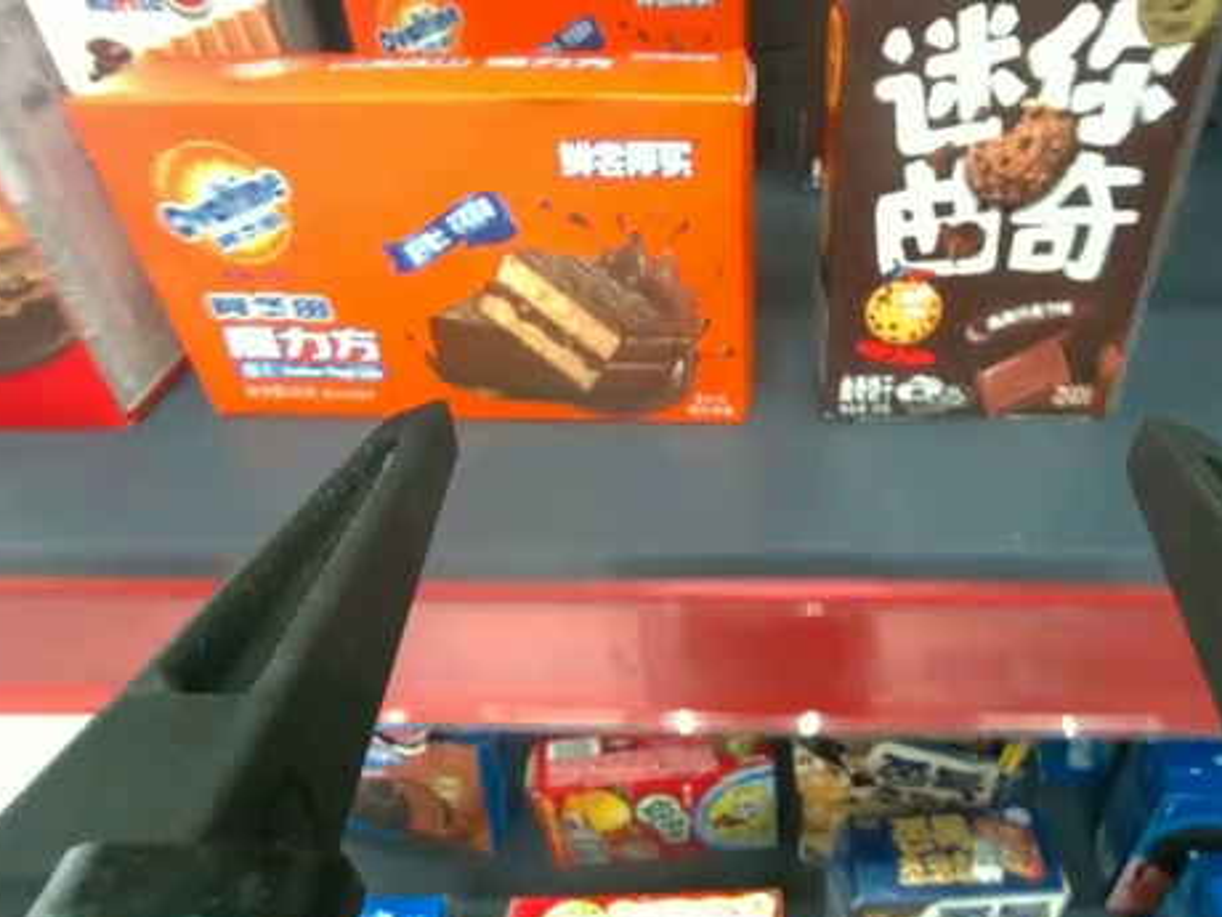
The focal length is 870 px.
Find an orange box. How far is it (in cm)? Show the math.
Position in the image: (431, 227)
Opposite edges: (131, 237), (747, 237)
Apparent size = 747 - 131 = 616 px
Real size ≈ 17.7 cm
Distance = focal length · real size / apparent size = 870 · 17.7 / 616 = 25.0 cm
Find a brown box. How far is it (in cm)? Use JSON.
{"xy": [1016, 107], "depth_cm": 21.0}
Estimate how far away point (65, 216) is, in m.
0.248
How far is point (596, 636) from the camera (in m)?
0.228
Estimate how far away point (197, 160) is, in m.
0.228
